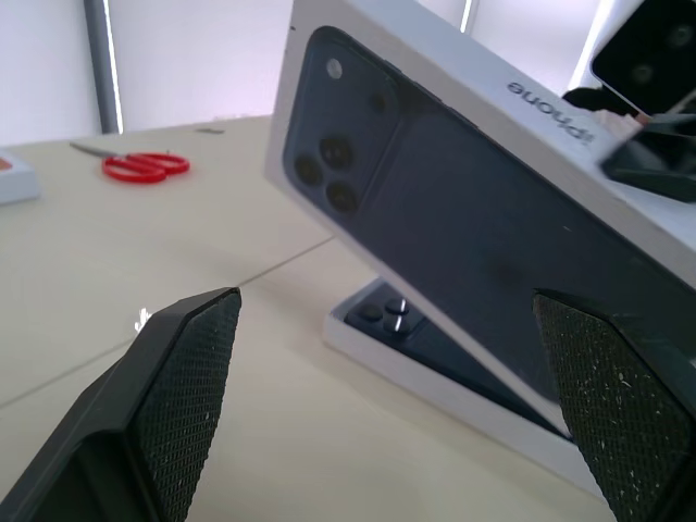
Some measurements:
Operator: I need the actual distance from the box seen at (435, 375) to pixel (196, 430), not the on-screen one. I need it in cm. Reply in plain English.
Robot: As the crow flies, the box seen at (435, 375) to pixel (196, 430) is 17.8 cm.
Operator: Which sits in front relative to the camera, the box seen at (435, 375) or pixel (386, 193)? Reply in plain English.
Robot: Of the box seen at (435, 375) and pixel (386, 193), nearest the camera position is pixel (386, 193).
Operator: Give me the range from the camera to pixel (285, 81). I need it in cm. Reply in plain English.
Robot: The camera is separated from pixel (285, 81) by 19.1 cm.
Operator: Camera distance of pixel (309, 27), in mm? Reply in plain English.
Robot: Pixel (309, 27) is at a depth of 172 mm.
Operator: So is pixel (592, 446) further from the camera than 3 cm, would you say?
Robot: yep
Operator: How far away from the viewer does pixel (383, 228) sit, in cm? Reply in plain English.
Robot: In camera coordinates, pixel (383, 228) has a depth of 19.5 cm.
